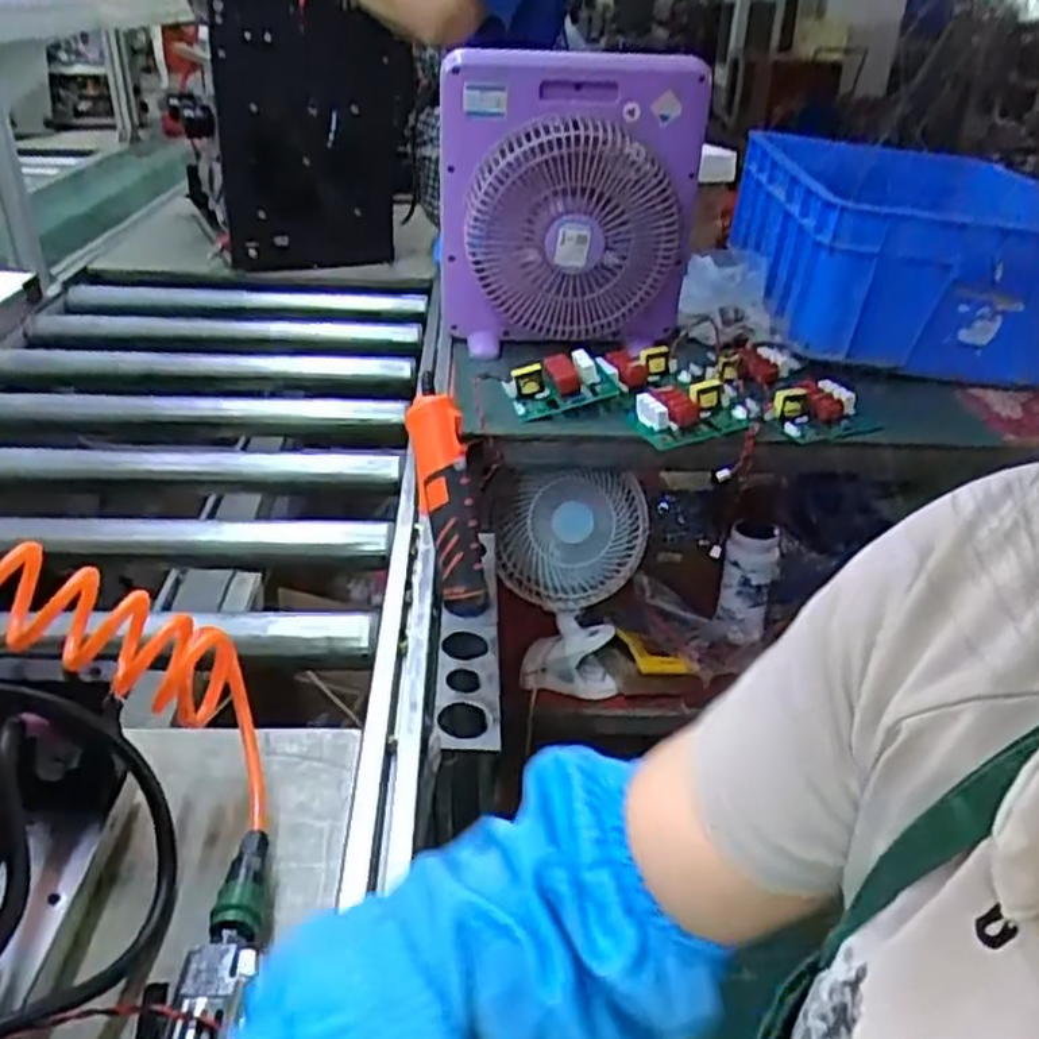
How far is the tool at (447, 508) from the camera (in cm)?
78.5
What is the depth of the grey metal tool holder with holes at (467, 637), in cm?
77.7
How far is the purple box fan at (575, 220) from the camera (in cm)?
113.2
